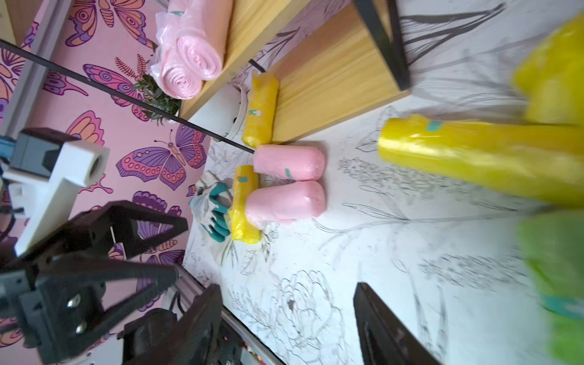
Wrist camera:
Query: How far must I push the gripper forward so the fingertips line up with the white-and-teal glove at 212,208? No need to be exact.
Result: 14 in
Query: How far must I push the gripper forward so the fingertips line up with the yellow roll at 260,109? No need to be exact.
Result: 14 in
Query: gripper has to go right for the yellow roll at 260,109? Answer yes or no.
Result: No
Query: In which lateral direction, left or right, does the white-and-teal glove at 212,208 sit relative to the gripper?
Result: Left
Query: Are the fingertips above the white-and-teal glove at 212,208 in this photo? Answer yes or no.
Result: No
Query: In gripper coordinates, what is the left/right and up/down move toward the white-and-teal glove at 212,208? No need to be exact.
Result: Left: 7 in, down: 7 in
